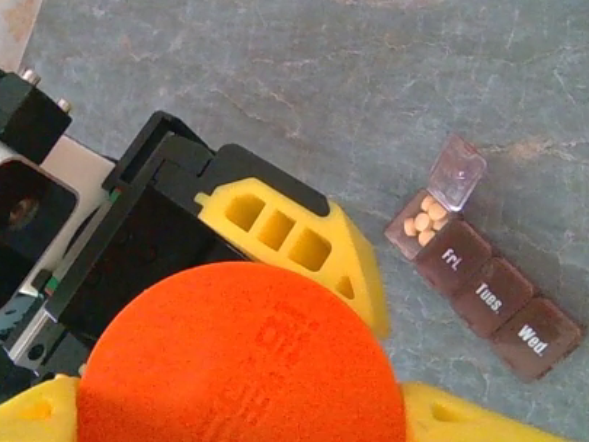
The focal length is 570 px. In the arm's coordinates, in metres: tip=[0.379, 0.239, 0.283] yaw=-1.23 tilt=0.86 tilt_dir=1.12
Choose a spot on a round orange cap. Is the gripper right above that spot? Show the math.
Round orange cap: pixel (243, 410)
Going straight down, the gripper lands at: (251, 415)
Error right in the image ≈ 0.010 m
Error up in the image ≈ 0.004 m
Image right, in the arm's axes = (cos(yaw), sin(yaw)) = (cos(-1.23), sin(-1.23)) = (0.334, -0.942)
Image up, in the arm's axes = (-sin(yaw), cos(yaw)) = (0.942, 0.334)
Move = error right * image right + error up * image up = 0.010 * (0.334, -0.942) + 0.004 * (0.942, 0.334) = (0.007, -0.008) m
Goal = tip + move = (0.379, 0.239) + (0.007, -0.008) = (0.386, 0.231) m
Length of the move = sqrt(0.007^2 + (-0.008)^2) = 0.011 m
Lined up (within 0.02 m)? 0.011 < 0.02, so yes
